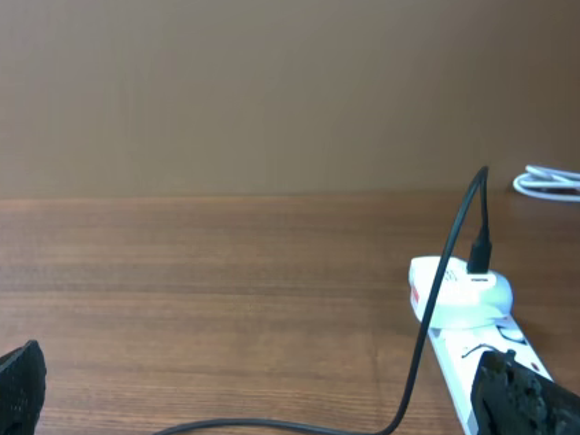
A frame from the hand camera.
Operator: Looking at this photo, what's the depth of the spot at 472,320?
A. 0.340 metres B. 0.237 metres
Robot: A.
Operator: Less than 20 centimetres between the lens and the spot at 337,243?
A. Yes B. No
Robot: B.
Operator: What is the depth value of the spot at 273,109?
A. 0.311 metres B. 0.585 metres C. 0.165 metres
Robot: B.
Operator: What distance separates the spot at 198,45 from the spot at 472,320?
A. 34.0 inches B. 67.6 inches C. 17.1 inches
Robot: C.
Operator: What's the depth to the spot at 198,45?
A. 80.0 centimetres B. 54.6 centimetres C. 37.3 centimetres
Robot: B.
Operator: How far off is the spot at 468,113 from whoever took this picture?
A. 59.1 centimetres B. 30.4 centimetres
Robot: A.
